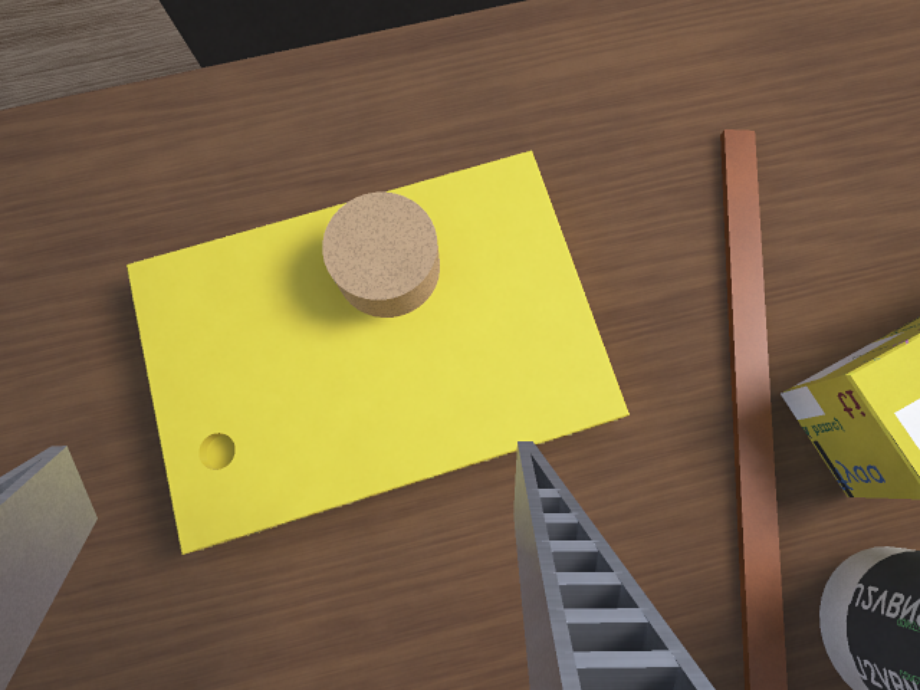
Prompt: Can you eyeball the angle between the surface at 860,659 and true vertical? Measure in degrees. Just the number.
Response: 0

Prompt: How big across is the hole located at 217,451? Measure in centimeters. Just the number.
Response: 1.2

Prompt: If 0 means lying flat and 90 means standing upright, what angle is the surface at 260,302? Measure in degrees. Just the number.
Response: 0

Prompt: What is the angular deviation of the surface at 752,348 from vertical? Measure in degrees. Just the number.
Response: 90

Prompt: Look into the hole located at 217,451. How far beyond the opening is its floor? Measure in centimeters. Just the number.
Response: 0.6

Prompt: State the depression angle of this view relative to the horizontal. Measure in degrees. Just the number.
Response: 77

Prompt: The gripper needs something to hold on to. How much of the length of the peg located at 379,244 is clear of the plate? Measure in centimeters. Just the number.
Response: 2.1

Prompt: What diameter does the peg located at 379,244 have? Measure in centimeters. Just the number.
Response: 3.7

